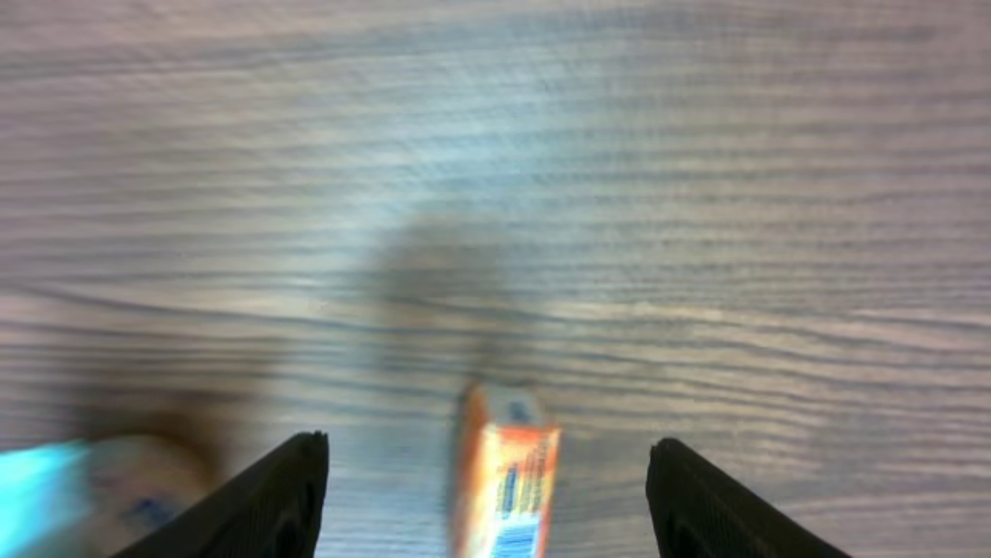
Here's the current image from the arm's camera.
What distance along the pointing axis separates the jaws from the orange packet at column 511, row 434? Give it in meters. Roughly 0.042 m ahead of the tips.
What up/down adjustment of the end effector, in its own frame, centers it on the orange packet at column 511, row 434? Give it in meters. It's 0.031 m down in the gripper's frame.
